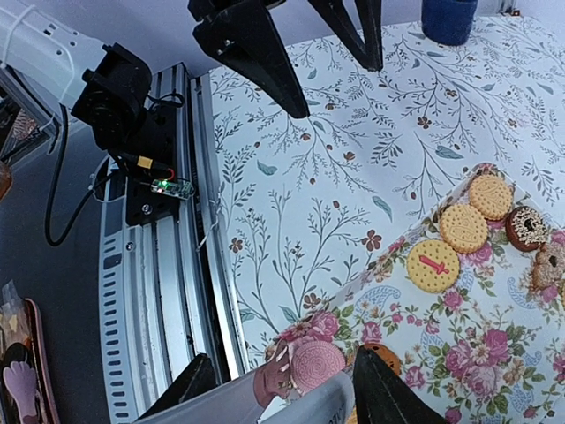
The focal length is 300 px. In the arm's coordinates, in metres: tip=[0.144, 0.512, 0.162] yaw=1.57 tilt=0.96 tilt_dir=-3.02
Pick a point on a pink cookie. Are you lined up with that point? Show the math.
Pink cookie: pixel (319, 359)
Going straight down, the gripper lands at: (320, 363)
Error right in the image ≈ -0.001 m
Error up in the image ≈ 0.003 m
Image right, in the arm's axes = (cos(yaw), sin(yaw)) = (cos(1.57), sin(1.57)) = (0.001, 1.000)
Image up, in the arm's axes = (-sin(yaw), cos(yaw)) = (-1.000, 0.001)
Move = error right × image right + error up × image up = -0.001 × (0.001, 1.000) + 0.003 × (-1.000, 0.001) = (-0.003, -0.001) m
Target = tip + move = (0.144, 0.512) + (-0.003, -0.001) = (0.141, 0.511) m
Length of the move = √((-0.003)² + (-0.001)²) = 0.003 m
Lined up (within 0.02 m)? 0.003 < 0.02, so yes
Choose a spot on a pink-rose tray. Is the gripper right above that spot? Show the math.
Pink-rose tray: pixel (479, 344)
Going straight down, the gripper lands at: (320, 363)
Error right in the image ≈ 0.136 m
Error up in the image ≈ -0.004 m
Image right, in the arm's axes = (cos(yaw), sin(yaw)) = (cos(1.57), sin(1.57)) = (0.001, 1.000)
Image up, in the arm's axes = (-sin(yaw), cos(yaw)) = (-1.000, 0.001)
Move = error right × image right + error up × image up = 0.136 × (0.001, 1.000) + (-0.004) × (-1.000, 0.001) = (0.004, 0.136) m
Target = tip + move = (0.144, 0.512) + (0.004, 0.136) = (0.148, 0.648) m
Length of the move = √(0.004² + 0.136²) = 0.136 m
Lined up (within 0.02 m)? 0.136 ≥ 0.02, so no
